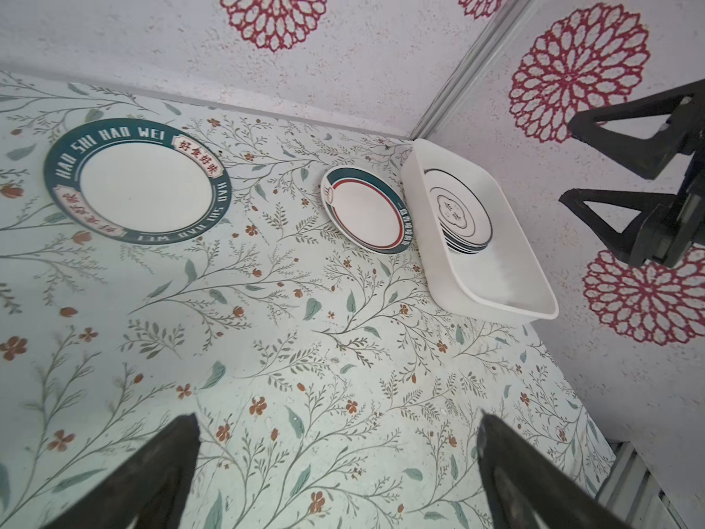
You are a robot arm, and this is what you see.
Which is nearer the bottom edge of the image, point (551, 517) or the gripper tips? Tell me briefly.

Point (551, 517) is nearer the bottom of the image than the gripper tips.

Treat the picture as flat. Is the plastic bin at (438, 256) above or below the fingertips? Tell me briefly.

The plastic bin at (438, 256) appears above the fingertips in the picture.

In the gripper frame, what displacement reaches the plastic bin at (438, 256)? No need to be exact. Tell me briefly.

You'd move 153mm right, 116mm down and 358mm forward.

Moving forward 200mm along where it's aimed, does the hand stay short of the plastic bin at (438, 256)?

yes

